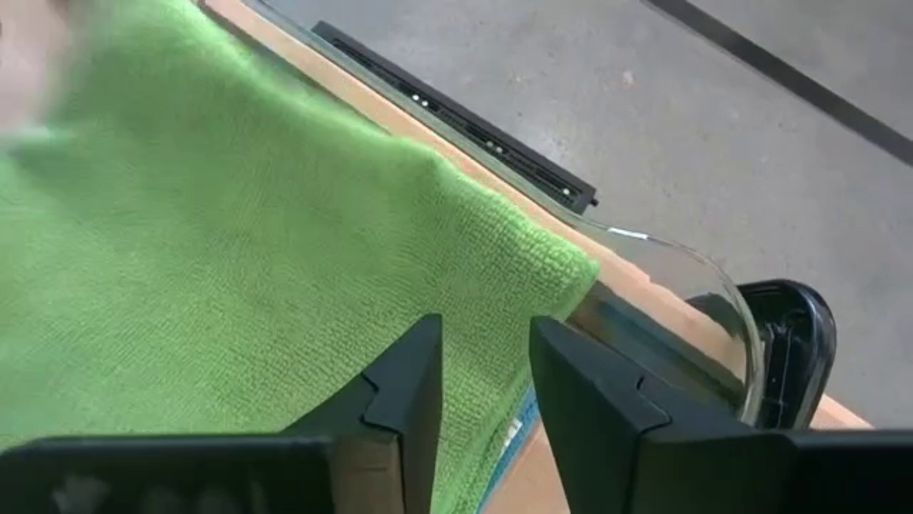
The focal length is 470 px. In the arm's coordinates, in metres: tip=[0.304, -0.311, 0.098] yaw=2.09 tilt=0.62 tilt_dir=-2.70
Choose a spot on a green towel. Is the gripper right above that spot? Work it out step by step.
Green towel: at (238, 234)
Where the gripper would land: (476, 347)
Offset right in the image ≈ -0.089 m
Offset up in the image ≈ 0.042 m
Image right, in the arm's axes = (cos(yaw), sin(yaw)) = (cos(2.09), sin(2.09)) = (-0.496, 0.868)
Image up, in the arm's axes = (-sin(yaw), cos(yaw)) = (-0.868, -0.496)
Move = offset right * image right + offset up * image up = -0.089 * (-0.496, 0.868) + 0.042 * (-0.868, -0.496) = (0.008, -0.098) m
Target = tip + move = (0.304, -0.311) + (0.008, -0.098) = (0.312, -0.409) m
Distance to move = sqrt(0.008^2 + (-0.098)^2) = 0.098 m
Lined up (within 0.02 m)? 0.098 >= 0.02, so no
